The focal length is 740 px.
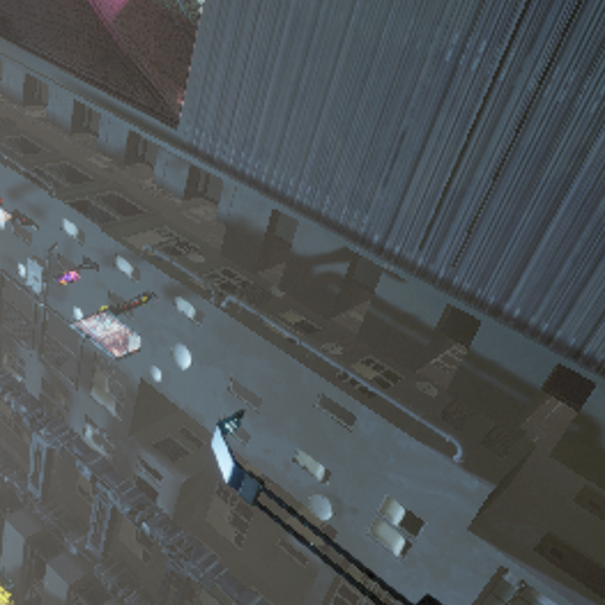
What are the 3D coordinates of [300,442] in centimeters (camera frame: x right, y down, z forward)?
(-20, 438, 2278)

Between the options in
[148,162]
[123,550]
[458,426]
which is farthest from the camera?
[123,550]

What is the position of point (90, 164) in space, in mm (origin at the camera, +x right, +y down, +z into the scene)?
(-10031, -6401, 33985)

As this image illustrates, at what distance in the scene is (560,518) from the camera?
21.8 m

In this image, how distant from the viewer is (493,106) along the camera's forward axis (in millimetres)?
15746

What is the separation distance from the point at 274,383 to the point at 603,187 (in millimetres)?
10876

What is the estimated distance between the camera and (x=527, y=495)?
22297mm

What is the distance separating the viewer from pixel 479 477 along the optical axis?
19.8m

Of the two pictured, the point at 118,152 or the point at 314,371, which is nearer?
the point at 314,371

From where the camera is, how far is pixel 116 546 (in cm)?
3028

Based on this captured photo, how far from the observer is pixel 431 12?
1596cm

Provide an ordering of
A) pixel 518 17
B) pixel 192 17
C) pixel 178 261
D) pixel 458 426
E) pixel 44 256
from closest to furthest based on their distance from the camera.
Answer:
1. pixel 518 17
2. pixel 458 426
3. pixel 178 261
4. pixel 44 256
5. pixel 192 17

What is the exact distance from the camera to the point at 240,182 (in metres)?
19.5

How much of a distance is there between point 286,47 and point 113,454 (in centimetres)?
1762

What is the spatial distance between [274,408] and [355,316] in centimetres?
692

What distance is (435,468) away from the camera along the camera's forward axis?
20296 mm

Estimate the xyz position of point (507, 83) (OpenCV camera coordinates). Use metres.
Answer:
(3.65, -4.03, 15.52)

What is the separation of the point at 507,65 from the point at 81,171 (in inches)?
750

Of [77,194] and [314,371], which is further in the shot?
[77,194]

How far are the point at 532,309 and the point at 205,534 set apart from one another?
1756cm

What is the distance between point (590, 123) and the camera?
14916mm

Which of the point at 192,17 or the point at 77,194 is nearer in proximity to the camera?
the point at 77,194

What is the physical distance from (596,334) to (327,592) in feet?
42.3
